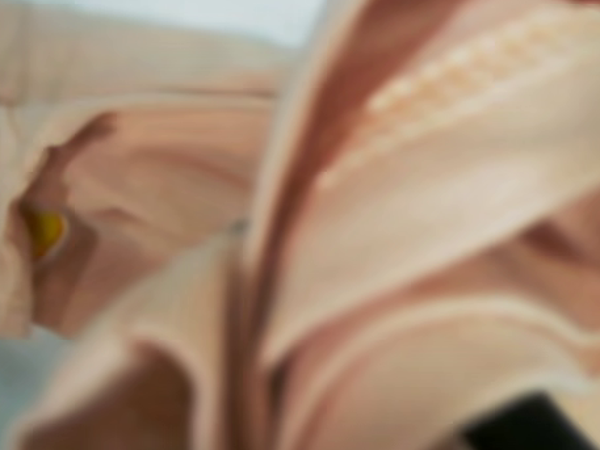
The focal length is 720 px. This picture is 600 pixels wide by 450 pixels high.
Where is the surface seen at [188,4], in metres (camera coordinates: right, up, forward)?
(-0.044, 0.086, 0.300)

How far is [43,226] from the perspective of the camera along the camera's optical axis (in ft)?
0.887

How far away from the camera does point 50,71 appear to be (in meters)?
0.320

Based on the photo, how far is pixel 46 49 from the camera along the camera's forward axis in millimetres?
326

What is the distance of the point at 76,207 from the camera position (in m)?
0.268

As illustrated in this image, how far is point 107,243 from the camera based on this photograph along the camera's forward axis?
0.878 ft

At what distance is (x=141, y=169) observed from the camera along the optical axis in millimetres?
262

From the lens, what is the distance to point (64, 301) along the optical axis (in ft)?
0.886

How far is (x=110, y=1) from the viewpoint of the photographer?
31.9cm

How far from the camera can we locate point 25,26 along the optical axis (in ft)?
1.105

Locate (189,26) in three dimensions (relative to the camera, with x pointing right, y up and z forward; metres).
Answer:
(-0.043, 0.077, 0.296)
